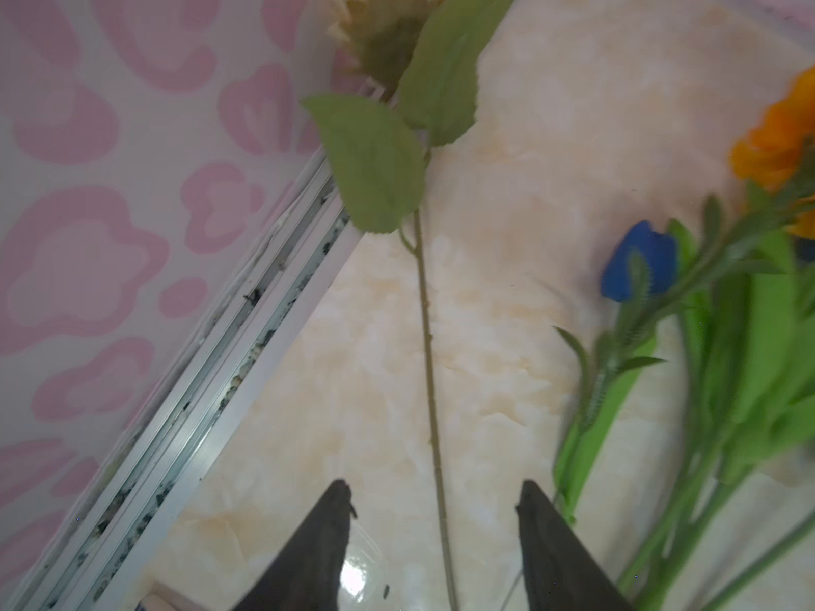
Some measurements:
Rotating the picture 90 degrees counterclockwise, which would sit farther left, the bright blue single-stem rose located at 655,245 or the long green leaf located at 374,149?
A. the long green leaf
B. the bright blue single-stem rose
A.
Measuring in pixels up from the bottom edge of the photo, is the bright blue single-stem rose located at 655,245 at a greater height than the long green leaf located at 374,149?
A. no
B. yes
A.
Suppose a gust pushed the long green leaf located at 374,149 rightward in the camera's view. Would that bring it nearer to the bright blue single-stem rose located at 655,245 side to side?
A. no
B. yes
B.
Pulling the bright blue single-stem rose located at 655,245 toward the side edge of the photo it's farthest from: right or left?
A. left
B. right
A.
